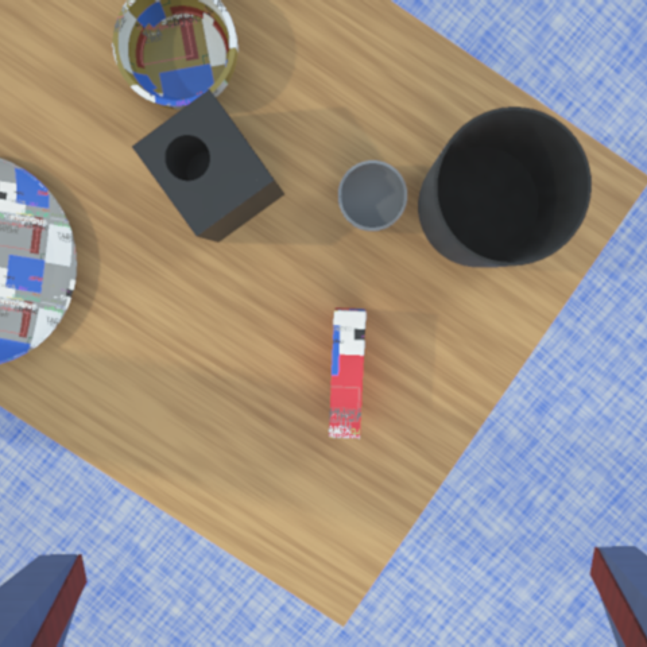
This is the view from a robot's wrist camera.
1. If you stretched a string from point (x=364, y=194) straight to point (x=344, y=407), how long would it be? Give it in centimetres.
14 cm.
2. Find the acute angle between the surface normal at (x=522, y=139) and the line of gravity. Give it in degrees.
89 deg.
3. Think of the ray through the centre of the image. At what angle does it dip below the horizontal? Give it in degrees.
85 deg.
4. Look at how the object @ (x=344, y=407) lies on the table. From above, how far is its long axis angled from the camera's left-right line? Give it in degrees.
88 deg.
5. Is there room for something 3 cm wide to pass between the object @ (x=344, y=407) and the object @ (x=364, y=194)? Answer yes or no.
Yes.
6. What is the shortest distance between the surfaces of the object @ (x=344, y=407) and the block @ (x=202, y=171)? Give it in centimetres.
8 cm.
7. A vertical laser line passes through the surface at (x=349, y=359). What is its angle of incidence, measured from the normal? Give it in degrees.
0 deg.
